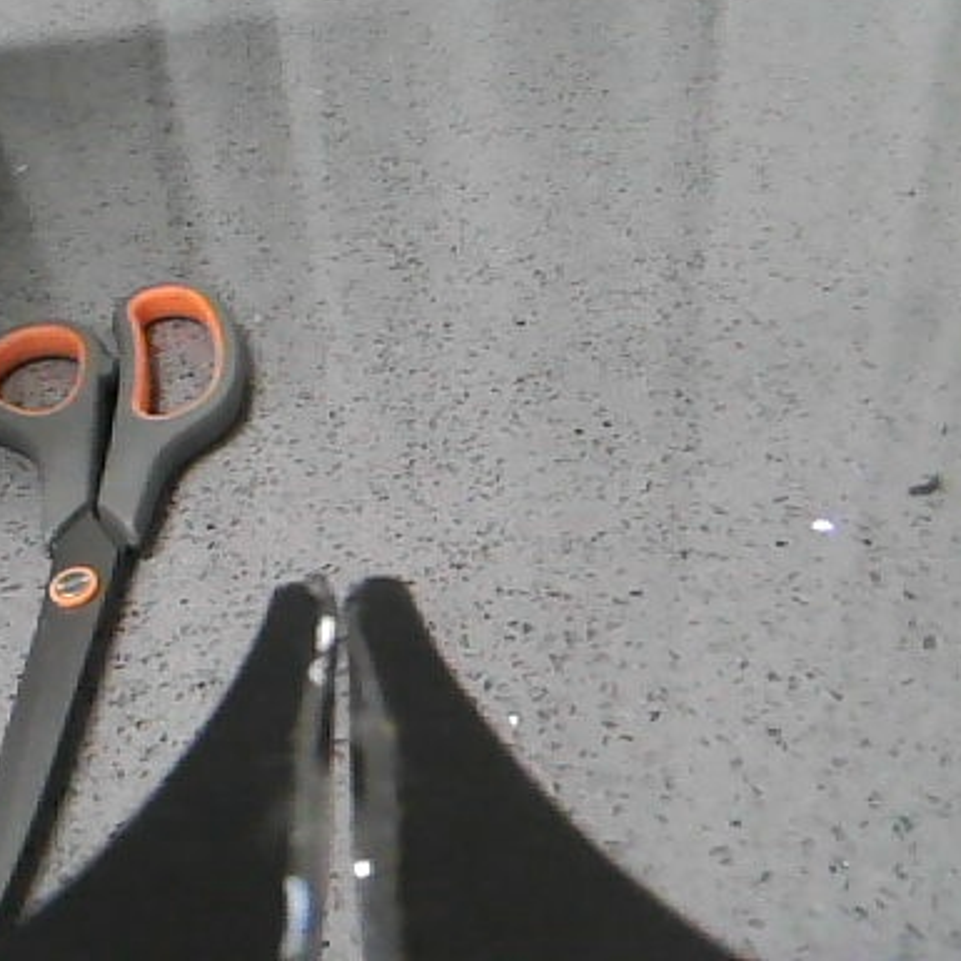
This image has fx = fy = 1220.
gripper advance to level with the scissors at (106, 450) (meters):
0.180
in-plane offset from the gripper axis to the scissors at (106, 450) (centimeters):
left: 5.7, down: 6.4
